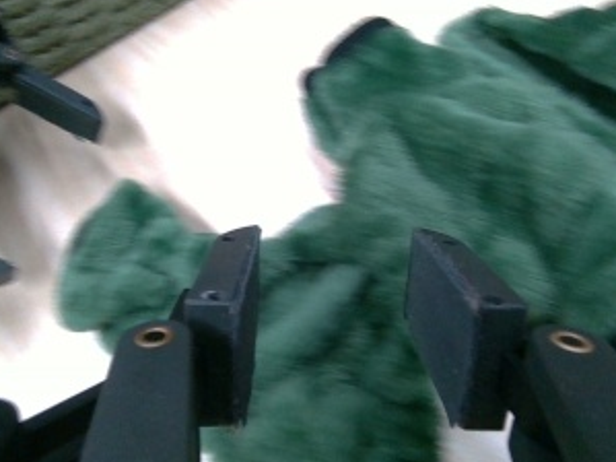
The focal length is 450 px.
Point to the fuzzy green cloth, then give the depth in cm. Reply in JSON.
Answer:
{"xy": [516, 155], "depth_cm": 13.9}

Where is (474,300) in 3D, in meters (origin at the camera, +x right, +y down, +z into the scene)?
(0.026, 0.011, 0.072)

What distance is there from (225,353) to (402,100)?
4.98 inches

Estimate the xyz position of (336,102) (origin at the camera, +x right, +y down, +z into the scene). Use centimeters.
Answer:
(1.2, -5.2, 18.2)

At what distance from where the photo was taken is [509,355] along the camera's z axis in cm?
7.0

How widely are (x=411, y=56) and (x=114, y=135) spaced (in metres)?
0.163

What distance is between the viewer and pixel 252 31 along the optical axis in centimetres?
26.8

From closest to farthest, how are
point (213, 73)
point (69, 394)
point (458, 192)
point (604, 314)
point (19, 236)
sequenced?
1. point (604, 314)
2. point (458, 192)
3. point (69, 394)
4. point (19, 236)
5. point (213, 73)

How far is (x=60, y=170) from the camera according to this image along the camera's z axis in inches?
9.31

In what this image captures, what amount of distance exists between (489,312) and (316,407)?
7.2 centimetres

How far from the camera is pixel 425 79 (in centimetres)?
16.7

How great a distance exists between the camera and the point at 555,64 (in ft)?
0.579

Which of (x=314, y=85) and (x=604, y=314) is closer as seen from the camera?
(x=604, y=314)

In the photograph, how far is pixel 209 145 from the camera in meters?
0.227

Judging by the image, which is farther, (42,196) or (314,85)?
(42,196)

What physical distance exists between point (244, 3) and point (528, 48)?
0.179 m

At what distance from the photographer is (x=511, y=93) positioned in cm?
15.5

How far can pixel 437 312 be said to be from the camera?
3.32 inches
